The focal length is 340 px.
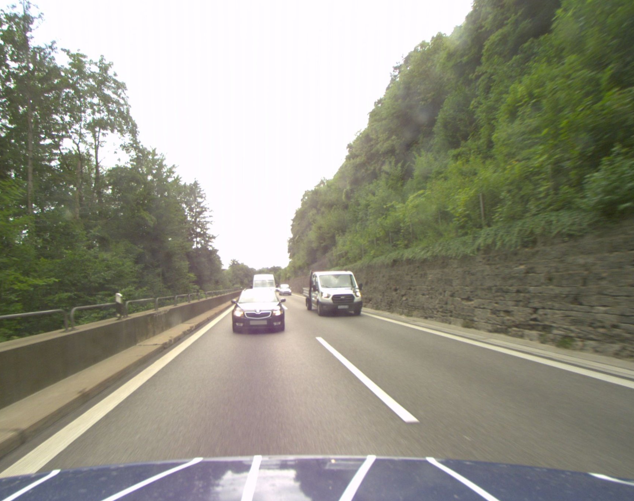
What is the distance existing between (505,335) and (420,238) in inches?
290

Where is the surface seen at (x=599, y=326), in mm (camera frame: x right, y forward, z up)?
(5058, 7089, -1447)

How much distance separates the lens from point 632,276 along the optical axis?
272 inches

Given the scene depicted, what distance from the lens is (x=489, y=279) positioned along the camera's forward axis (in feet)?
34.7

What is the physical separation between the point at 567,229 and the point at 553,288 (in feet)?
4.22

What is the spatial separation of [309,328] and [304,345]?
3445 mm

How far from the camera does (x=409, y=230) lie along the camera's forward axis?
16939 millimetres

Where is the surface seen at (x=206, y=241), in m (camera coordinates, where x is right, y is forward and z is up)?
(-18.13, 52.44, 1.56)

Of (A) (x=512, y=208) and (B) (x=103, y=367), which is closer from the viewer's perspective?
(B) (x=103, y=367)

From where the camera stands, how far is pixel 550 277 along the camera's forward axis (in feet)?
28.1

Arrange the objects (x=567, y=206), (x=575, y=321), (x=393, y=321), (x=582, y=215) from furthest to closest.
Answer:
1. (x=393, y=321)
2. (x=567, y=206)
3. (x=582, y=215)
4. (x=575, y=321)

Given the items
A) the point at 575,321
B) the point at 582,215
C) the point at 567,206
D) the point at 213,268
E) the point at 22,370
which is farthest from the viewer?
the point at 213,268

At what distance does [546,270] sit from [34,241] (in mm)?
19983

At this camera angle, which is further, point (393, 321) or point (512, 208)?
point (393, 321)

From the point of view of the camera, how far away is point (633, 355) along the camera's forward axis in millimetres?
6417

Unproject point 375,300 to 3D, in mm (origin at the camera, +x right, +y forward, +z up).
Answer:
(3013, 19049, -2779)

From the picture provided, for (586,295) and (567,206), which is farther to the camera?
(567,206)

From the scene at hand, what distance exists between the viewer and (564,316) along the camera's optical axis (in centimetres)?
788

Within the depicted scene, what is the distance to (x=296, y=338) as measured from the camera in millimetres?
10061

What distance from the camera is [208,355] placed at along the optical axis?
773 cm

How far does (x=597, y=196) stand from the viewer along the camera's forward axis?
7627mm

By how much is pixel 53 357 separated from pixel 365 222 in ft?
88.5

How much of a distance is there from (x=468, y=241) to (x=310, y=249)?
42.1 m
